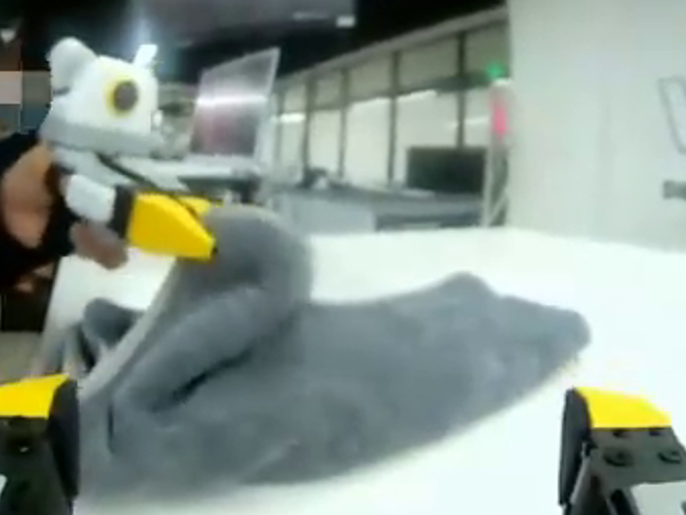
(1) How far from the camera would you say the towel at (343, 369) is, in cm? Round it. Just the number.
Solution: 24
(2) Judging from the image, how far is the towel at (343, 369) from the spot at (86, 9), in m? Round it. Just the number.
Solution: 4.62
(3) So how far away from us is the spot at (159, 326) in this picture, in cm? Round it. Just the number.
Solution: 18
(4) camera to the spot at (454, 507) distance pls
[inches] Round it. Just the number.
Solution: 6
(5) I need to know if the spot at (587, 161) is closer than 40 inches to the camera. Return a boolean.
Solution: False
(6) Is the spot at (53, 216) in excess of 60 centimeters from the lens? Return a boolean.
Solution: False
